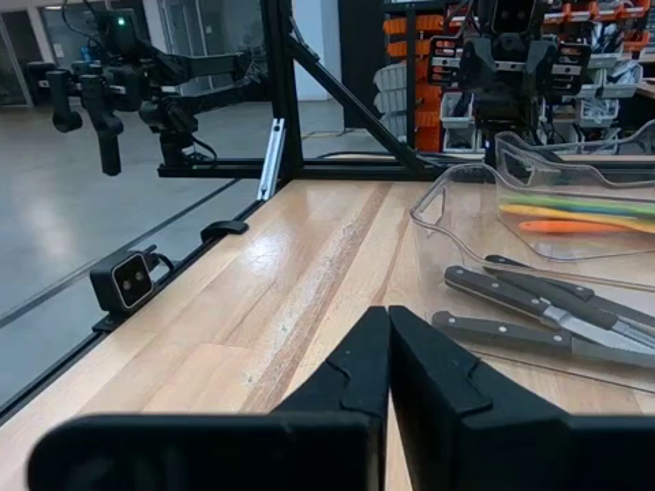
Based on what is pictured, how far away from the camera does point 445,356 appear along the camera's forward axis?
75 mm

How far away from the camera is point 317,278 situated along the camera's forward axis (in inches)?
16.28

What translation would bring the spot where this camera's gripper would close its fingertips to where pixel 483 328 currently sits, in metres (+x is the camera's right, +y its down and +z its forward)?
(0.106, 0.044, 0.225)

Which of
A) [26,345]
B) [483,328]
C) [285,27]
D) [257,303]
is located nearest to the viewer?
[483,328]

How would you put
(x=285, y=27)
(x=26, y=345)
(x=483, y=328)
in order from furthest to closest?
(x=26, y=345), (x=285, y=27), (x=483, y=328)

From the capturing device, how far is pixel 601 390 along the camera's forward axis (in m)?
0.273

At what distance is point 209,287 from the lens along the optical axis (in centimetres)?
40.9

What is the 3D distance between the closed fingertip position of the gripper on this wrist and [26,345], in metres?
1.847

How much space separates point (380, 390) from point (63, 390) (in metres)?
0.318

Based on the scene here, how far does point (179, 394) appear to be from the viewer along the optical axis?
29.4cm

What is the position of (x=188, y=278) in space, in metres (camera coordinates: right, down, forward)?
(-0.133, 0.032, 0.426)

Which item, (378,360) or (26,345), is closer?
(378,360)

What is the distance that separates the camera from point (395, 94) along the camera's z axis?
2.738 m

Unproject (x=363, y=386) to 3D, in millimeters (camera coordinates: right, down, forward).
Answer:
(5, 21, 64)

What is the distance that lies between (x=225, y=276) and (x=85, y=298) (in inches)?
66.67

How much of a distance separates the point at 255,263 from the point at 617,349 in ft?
1.046

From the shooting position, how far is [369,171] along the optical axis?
690mm

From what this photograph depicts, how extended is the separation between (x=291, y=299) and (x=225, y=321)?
58 mm

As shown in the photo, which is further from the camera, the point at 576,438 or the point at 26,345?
the point at 26,345

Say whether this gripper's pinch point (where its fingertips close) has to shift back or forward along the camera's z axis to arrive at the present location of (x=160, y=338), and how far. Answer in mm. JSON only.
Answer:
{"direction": "forward", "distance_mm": 239}

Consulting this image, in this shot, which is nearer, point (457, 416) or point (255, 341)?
point (457, 416)

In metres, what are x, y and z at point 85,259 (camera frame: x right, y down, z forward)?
(-1.133, 0.067, 2.083)

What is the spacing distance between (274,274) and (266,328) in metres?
0.082

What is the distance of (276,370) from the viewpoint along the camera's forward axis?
308 millimetres

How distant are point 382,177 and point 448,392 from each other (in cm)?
64.1

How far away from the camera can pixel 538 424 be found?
0.126 feet

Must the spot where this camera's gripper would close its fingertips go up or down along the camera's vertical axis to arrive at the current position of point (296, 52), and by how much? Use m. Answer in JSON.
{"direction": "up", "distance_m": 0.331}
